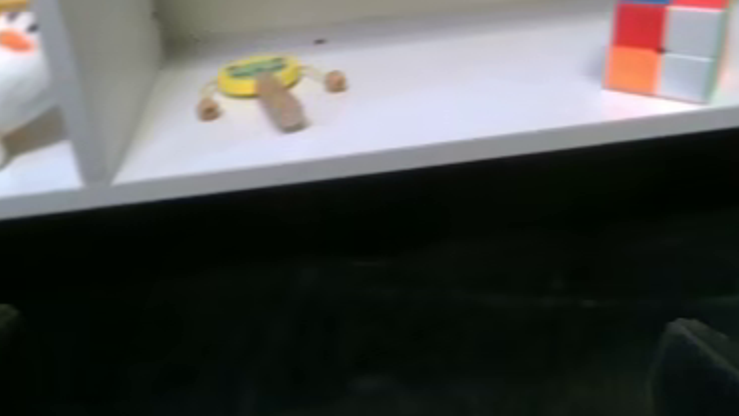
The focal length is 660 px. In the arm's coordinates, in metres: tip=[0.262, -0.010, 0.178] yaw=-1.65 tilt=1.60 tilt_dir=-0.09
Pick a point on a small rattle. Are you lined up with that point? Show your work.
Small rattle: at (266, 85)
Spot straight below the gripper: below the image
Error right in the image: about -0.059 m
Error up in the image: about 0.277 m
Image right, in the arm's axes = (cos(yaw), sin(yaw)) = (cos(-1.65), sin(-1.65)) = (-0.079, -0.997)
Image up, in the arm's axes = (-sin(yaw), cos(yaw)) = (0.997, -0.079)
Move = error right * image right + error up * image up = -0.059 * (-0.079, -0.997) + 0.277 * (0.997, -0.079) = (0.281, 0.037) m
Goal = tip + move = (0.262, -0.010) + (0.281, 0.037) = (0.543, 0.027) m
Length of the move = sqrt(0.281^2 + 0.037^2) = 0.283 m
Lined up (within 0.02 m)? 0.283 >= 0.02, so no
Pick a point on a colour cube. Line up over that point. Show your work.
Colour cube: at (668, 41)
Spot straight below the gripper: below the image
Error right in the image: about 0.151 m
Error up in the image: about 0.233 m
Image right, in the arm's axes = (cos(yaw), sin(yaw)) = (cos(-1.65), sin(-1.65)) = (-0.079, -0.997)
Image up, in the arm's axes = (-sin(yaw), cos(yaw)) = (0.997, -0.079)
Move = error right * image right + error up * image up = 0.151 * (-0.079, -0.997) + 0.233 * (0.997, -0.079) = (0.220, -0.169) m
Goal = tip + move = (0.262, -0.010) + (0.220, -0.169) = (0.482, -0.179) m
Length of the move = sqrt(0.220^2 + (-0.169)^2) = 0.277 m
Lined up before moving (within 0.02 m)? 0.277 >= 0.02, so no
